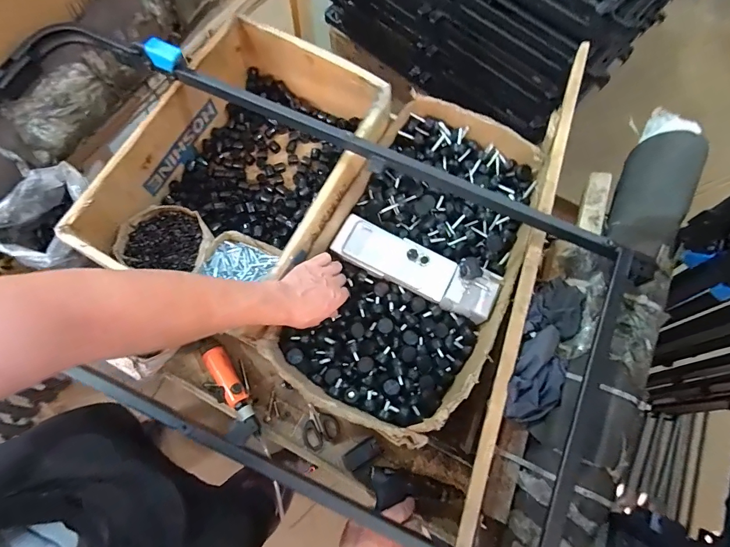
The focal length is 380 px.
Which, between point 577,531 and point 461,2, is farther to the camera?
point 461,2

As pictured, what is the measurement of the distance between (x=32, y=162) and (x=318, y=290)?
1.829 feet

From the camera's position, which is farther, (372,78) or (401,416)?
(372,78)

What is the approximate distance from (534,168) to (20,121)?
3.011 feet

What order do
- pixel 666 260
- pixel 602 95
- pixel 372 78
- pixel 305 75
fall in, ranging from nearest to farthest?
pixel 666 260 → pixel 372 78 → pixel 305 75 → pixel 602 95

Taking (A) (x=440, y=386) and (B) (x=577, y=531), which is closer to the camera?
(B) (x=577, y=531)

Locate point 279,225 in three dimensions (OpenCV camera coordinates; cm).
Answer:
(-17.3, -9.8, 77.6)

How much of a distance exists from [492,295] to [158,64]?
2.222 feet

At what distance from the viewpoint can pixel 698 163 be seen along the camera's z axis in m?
0.68

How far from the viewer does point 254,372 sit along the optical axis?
758mm

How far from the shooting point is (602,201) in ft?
2.30

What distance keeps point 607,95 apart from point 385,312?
6.782ft

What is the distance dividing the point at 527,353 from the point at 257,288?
1.331ft

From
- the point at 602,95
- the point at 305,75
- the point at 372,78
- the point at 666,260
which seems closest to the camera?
the point at 666,260

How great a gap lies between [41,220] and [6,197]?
7.8 centimetres

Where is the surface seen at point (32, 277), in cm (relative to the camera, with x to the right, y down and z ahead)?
(-28.5, 0.3, 32.7)

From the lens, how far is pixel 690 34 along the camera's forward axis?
1.72m

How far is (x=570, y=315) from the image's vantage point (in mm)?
595

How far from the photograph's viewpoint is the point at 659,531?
1.423ft

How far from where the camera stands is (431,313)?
699mm

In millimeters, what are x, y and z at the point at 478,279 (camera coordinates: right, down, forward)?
(198, 10, 667)

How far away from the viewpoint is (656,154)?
72.0 cm

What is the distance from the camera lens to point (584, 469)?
0.51m
